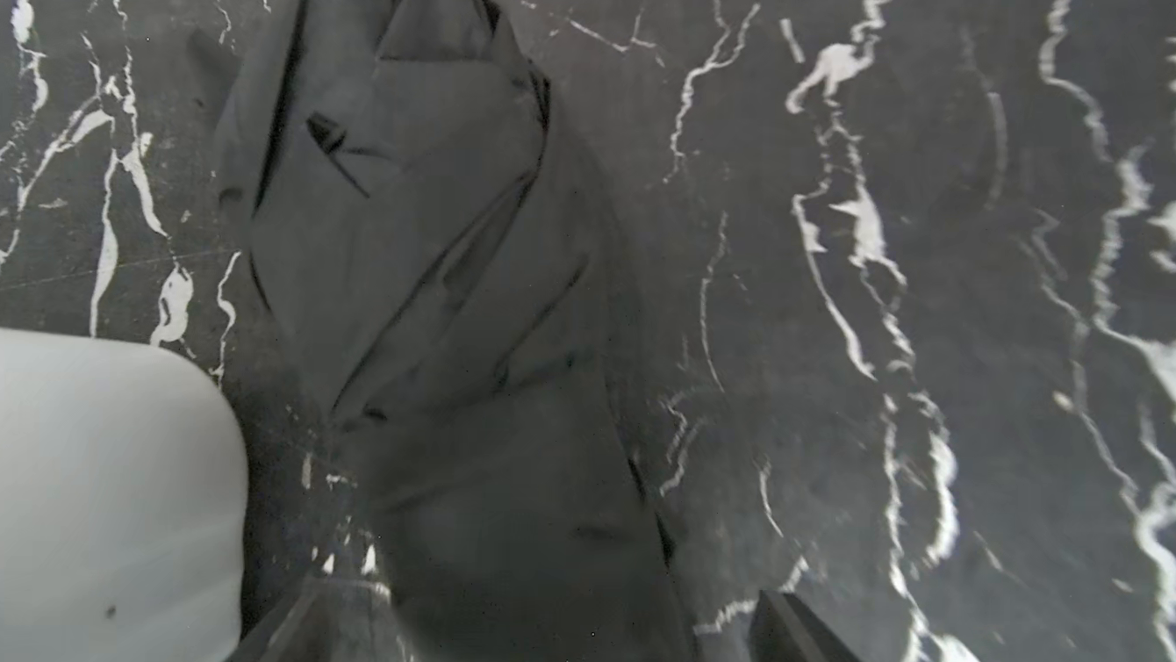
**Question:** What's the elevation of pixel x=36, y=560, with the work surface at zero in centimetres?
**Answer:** 6.7

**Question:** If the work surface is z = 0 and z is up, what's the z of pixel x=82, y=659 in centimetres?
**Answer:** 5.8

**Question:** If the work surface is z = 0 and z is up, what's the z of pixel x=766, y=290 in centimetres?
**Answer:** 0.0

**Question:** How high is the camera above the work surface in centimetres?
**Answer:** 15.6

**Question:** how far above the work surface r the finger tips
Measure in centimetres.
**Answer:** 5.8

